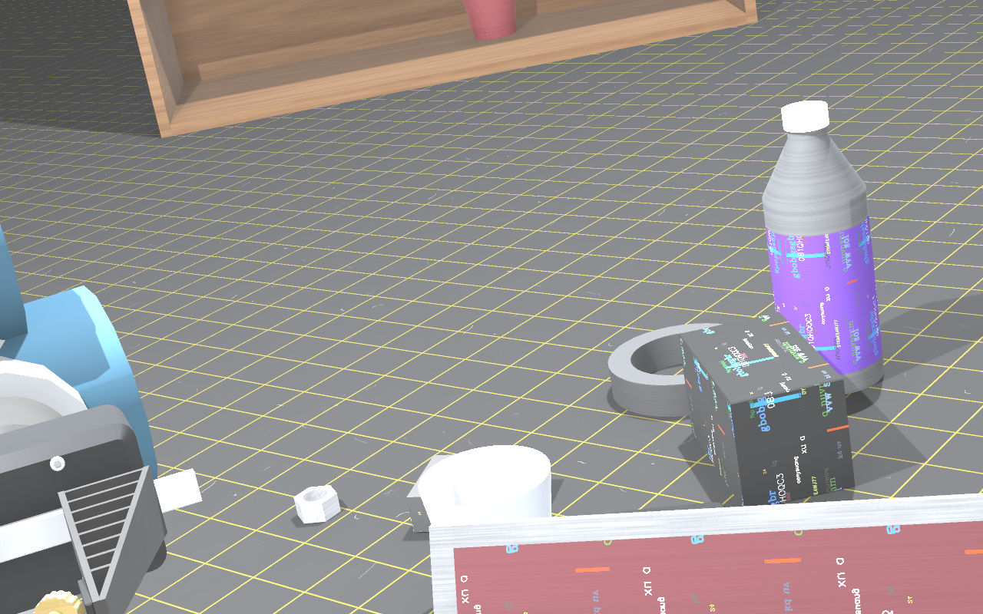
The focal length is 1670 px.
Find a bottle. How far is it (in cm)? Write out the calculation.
Pixel: (823, 248)
Edge pixels: (769, 253), (871, 242)
Size in the image = √((871 - 769)² + (253 - 242)²) = 103 px
True size ≈ 6.7 cm
Depth = focal length · true size / size in the image = 1670 · 6.7 / 103 = 108.6 cm
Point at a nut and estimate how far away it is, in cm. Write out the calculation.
Pixel: (317, 504)
Edge pixels: (296, 509), (338, 499)
Size in the image = √((338 - 296)² + (509 - 499)²) = 43 px
True size ≈ 2.8 cm
Depth = focal length · true size / size in the image = 1670 · 2.8 / 43 = 108.7 cm
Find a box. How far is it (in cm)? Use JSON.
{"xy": [767, 410], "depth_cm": 98.3}
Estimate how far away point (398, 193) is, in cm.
178.9
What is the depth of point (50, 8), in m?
3.66
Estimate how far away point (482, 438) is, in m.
1.17
